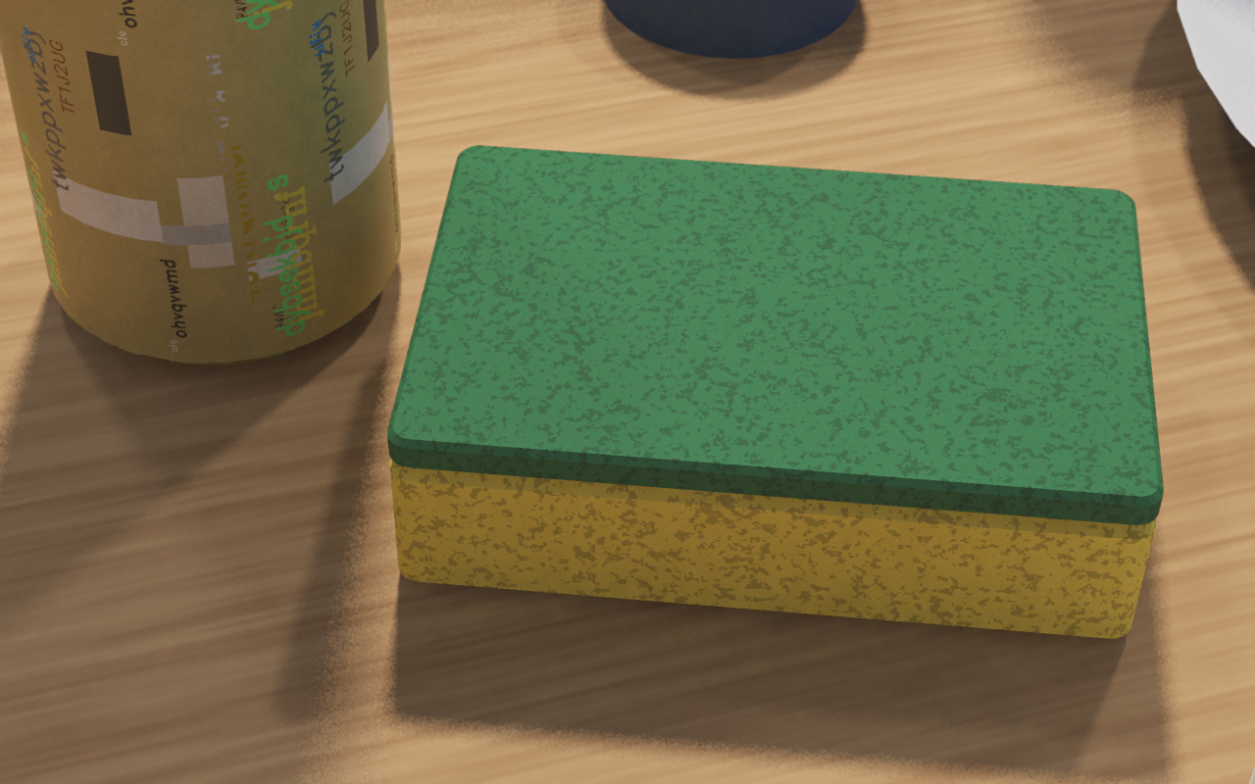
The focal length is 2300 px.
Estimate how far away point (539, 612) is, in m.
0.357
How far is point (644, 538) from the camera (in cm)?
34.7
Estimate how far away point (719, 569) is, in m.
0.350
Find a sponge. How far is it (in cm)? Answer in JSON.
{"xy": [781, 392], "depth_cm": 34.7}
